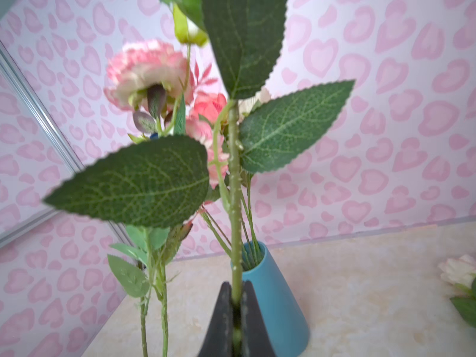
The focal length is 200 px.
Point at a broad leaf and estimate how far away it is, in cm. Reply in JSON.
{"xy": [132, 278], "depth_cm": 21.9}
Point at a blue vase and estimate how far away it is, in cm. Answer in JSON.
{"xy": [284, 320], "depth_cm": 35.5}
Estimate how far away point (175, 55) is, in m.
0.162
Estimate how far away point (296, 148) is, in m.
0.074
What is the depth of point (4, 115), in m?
0.647
